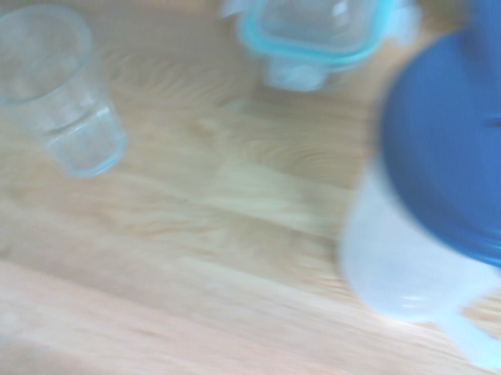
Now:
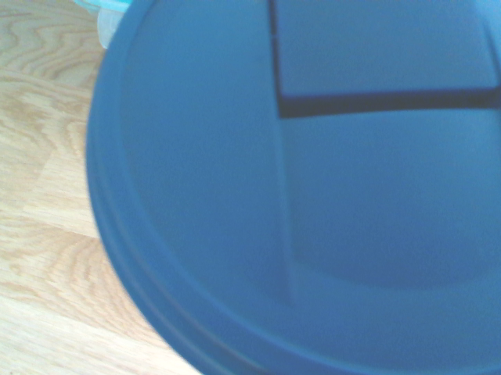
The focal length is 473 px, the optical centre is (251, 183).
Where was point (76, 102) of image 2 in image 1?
[235, 124]
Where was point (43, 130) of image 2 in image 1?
[216, 143]
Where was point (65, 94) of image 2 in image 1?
[227, 118]
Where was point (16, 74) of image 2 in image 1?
[191, 104]
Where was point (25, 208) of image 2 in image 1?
[206, 198]
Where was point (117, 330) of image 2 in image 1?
[278, 283]
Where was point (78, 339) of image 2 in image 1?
[251, 288]
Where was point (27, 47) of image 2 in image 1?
[197, 85]
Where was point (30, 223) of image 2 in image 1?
[210, 208]
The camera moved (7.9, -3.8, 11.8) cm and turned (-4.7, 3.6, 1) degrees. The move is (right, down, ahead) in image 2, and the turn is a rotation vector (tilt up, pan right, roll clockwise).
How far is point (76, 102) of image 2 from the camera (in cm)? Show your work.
Match in image 1: (235, 124)
Lens distortion: small
With the camera's turn undone = (235, 124) rotated by (4.7, -3.6, -1) degrees = (203, 84)
Parallax in x = 203 - 76 = 127 px
Pixels from centre = 203 - 251 = -48 px
Depth = (focal length * move right - pixels from centre * move ahead) / parallax = (473 * 7.9 - (-48) * 11.8) / 127 = (3736.7 - (-566.4)) / 127 = 4303.1 / 127 = 33.9 cm
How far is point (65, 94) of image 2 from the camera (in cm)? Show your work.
Match in image 1: (227, 118)
Lens distortion: small
With the camera's turn undone = (227, 118) rotated by (4.7, -3.6, -1) degrees = (195, 78)
Parallax in x = 195 - 65 = 130 px
Pixels from centre = 195 - 251 = -56 px
Depth = (focal length * move right - pixels from centre * move ahead) / parallax = (473 * 7.9 - (-56) * 11.8) / 130 = (3736.7 - (-660.8)) / 130 = 4397.5 / 130 = 33.8 cm
